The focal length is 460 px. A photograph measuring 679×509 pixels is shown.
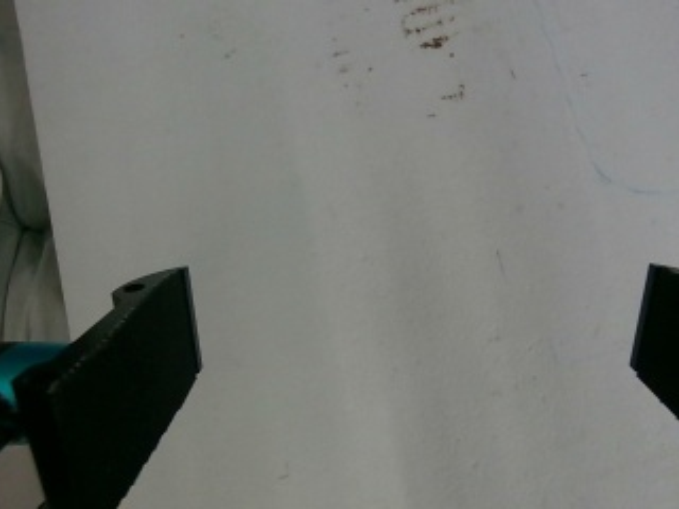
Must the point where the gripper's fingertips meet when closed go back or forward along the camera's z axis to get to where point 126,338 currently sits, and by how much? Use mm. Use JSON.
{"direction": "back", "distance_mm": 35}

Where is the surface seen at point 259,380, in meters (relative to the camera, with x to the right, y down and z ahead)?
(-0.042, 0.067, 0.245)

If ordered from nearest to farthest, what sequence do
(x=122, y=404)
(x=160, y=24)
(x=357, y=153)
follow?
(x=122, y=404), (x=357, y=153), (x=160, y=24)

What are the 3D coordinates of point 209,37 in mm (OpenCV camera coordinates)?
(-76, -128, 275)

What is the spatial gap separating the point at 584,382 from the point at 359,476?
0.405 feet

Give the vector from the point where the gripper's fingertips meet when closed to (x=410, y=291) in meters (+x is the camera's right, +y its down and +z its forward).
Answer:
(0.023, 0.011, 0.130)

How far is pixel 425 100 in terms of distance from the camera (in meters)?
0.255

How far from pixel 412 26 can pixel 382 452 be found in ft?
0.771

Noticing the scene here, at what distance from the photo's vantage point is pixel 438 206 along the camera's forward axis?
9.70 inches

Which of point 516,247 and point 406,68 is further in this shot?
point 406,68

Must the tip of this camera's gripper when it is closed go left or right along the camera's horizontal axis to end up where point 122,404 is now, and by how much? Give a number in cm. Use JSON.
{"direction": "left", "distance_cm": 4.9}

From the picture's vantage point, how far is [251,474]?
0.240 metres

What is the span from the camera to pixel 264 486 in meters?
0.238

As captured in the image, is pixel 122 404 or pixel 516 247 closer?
pixel 122 404

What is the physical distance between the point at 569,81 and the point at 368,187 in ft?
0.416

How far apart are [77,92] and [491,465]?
31.1 centimetres

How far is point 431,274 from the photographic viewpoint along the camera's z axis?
0.794 ft

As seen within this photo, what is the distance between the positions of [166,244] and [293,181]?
0.260ft

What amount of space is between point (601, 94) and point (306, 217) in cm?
17.6

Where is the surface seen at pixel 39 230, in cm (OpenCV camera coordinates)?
(-28.8, -2.4, 45.7)

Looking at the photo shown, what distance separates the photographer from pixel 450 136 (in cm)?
25.1

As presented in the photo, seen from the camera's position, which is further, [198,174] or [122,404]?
[198,174]

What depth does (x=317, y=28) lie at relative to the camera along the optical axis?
268mm

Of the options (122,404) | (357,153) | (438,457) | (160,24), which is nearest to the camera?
(122,404)

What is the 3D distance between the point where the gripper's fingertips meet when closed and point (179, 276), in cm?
5.0

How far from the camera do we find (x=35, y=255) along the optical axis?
41.7 centimetres

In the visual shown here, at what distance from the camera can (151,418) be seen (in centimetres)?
8.3
